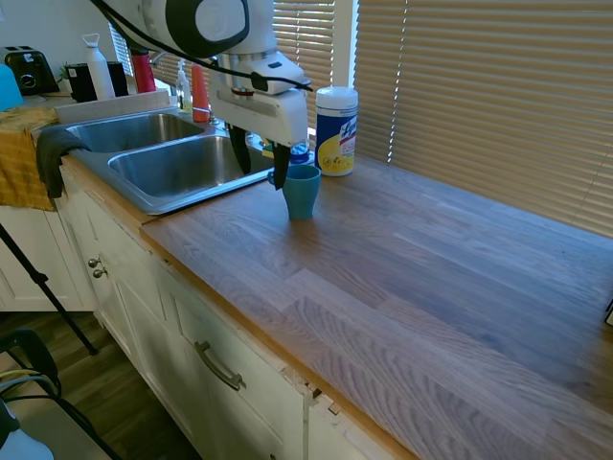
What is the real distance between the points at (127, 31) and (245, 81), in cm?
15.6
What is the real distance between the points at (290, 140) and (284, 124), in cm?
2.5
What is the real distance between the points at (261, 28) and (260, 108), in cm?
10.8
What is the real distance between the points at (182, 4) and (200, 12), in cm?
2.0
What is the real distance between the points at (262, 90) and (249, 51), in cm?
5.3
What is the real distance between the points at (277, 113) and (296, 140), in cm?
4.7
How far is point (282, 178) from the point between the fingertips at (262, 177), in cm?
5.3
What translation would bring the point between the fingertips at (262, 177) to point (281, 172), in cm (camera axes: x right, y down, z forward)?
3.6, -0.1, -4.9
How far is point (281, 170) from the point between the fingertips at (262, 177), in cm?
6.5
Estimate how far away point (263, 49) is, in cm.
50.9
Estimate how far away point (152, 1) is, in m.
0.42
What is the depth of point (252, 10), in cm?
47.4
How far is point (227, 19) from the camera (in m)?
0.44
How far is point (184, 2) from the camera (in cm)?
40.2
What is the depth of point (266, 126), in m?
0.57
